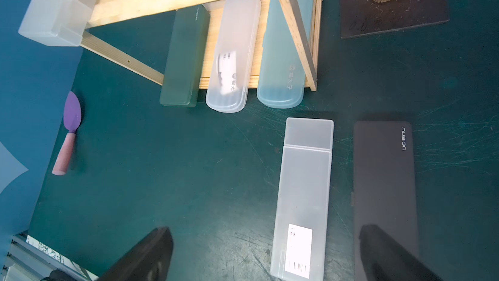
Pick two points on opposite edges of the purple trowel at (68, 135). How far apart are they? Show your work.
Actual size ~ 20.7 cm
Opposite edges: (61, 175), (76, 96)
Size in the image = sqrt((76 - 61)**2 + (175 - 96)**2) = 80 px
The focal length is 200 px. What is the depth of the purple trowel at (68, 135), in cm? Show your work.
Depth = focal length * actual size / size in the image = 200 * 20.7 / 80 = 51.8 cm
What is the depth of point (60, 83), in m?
0.592
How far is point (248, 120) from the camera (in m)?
0.372
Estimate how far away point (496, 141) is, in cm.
24.5
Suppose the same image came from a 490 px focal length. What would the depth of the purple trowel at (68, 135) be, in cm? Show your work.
Depth = focal length * actual size / size in the image = 490 * 20.7 / 80 = 126.8 cm
